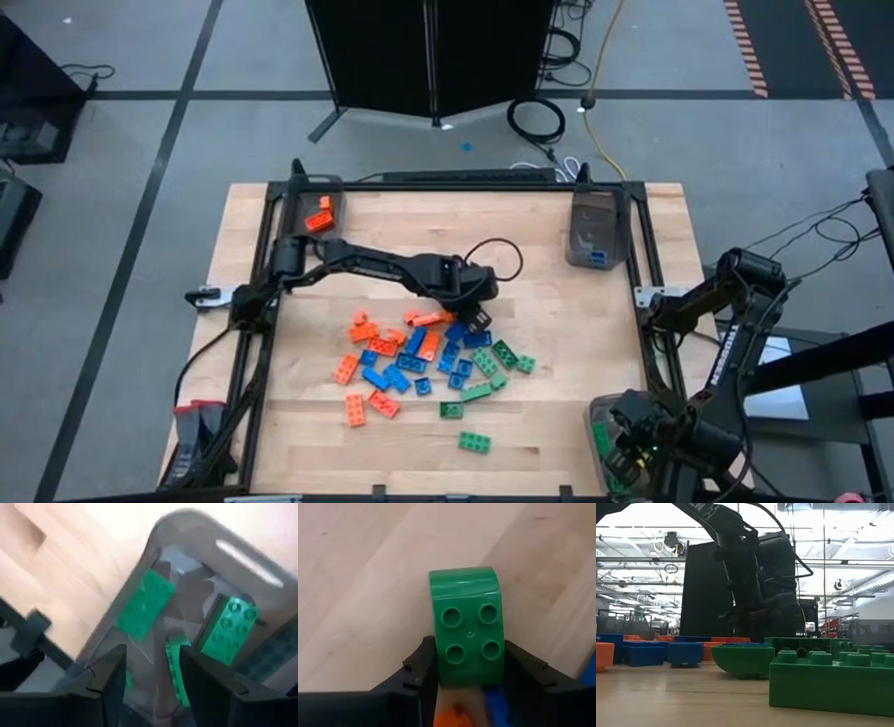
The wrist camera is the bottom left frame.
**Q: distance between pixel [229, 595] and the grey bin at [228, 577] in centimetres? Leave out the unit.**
1.9

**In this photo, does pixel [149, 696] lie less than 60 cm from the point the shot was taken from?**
Yes.

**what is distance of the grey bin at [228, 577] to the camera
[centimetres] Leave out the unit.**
20.8

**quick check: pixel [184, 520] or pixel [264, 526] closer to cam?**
pixel [184, 520]

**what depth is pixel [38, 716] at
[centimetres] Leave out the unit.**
3.3

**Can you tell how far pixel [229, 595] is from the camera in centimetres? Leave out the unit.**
21.2

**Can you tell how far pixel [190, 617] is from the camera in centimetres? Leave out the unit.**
21.8

